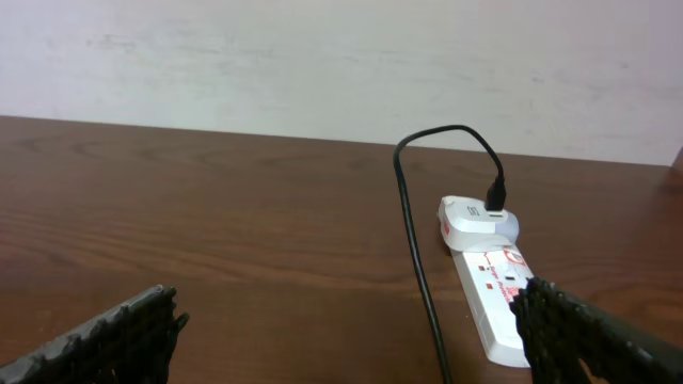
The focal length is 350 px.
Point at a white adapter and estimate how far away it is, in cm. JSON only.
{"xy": [480, 233], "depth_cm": 32.8}
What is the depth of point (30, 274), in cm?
31.4
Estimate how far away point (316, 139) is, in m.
0.605
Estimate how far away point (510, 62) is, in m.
0.523
